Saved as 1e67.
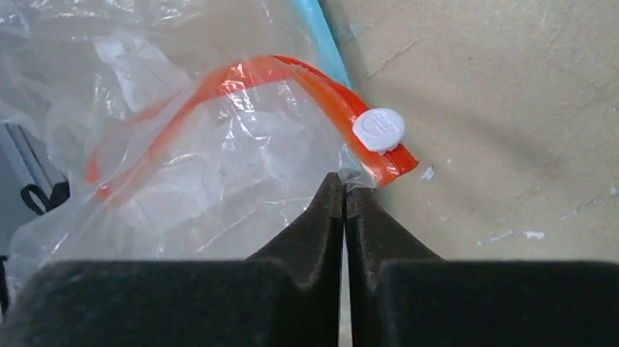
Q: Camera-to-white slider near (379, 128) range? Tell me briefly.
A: About 5.1 inches from the camera.
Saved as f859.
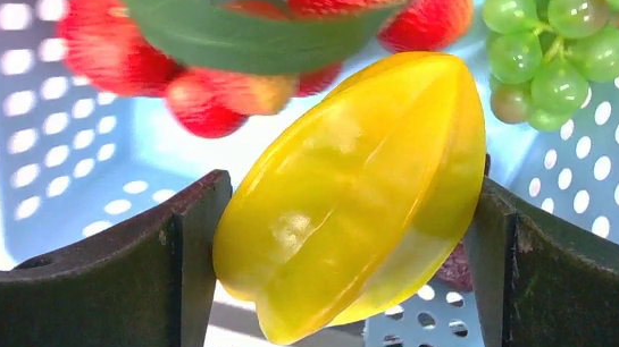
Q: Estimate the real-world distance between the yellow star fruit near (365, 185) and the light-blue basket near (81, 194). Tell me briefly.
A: I get 5.9 inches.
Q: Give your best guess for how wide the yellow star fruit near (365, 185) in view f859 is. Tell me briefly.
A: Close to 3.1 inches.
